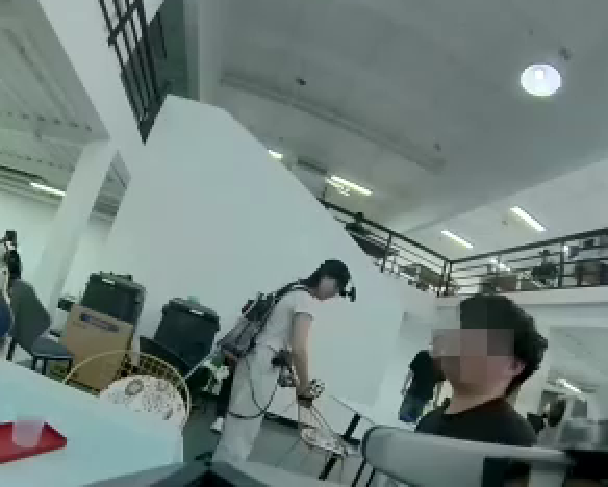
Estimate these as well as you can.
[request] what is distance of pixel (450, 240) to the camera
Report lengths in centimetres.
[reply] Approximately 929.3cm.
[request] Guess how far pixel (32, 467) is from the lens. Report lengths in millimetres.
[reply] Approximately 302mm.
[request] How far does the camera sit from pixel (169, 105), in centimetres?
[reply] Approximately 380.8cm.
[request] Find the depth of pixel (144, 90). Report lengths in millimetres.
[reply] Approximately 3430mm.
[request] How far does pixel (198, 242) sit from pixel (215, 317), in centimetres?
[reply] Approximately 107.0cm.
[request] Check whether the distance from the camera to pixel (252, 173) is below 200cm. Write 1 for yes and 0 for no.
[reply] 0
